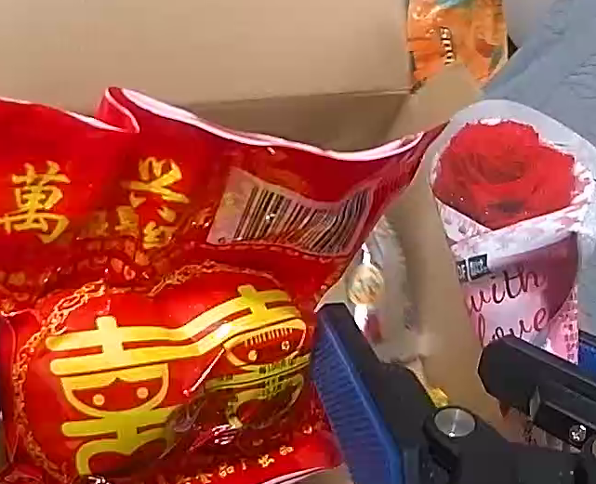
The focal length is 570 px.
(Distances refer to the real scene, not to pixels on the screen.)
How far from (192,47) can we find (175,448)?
7.42 inches

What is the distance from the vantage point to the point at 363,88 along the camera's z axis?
283 millimetres

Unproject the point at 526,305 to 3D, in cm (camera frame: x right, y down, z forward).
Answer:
(6.2, 1.8, 14.5)

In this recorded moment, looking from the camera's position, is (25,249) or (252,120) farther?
(252,120)

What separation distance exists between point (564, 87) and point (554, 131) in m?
0.441

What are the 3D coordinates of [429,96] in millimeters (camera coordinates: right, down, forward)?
(70, -73, 286)

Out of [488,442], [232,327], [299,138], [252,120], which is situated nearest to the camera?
[488,442]

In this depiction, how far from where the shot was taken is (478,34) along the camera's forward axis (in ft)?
4.171

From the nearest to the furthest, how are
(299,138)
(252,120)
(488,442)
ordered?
(488,442)
(252,120)
(299,138)

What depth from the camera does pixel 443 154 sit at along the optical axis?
5.92 inches

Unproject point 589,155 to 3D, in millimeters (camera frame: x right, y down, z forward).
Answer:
(78, -19, 135)

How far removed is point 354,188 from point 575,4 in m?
0.506

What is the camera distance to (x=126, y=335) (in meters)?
0.093

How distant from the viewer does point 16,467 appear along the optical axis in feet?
0.309

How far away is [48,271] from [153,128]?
0.031 meters

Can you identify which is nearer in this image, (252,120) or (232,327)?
(232,327)

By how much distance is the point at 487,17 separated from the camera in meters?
1.273

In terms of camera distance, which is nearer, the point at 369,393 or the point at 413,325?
the point at 369,393

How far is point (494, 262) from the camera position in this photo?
14.7 cm

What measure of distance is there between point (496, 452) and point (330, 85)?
0.225 meters

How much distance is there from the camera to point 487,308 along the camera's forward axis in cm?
15.4

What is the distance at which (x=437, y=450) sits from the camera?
80 millimetres

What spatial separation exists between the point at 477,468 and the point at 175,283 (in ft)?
0.200
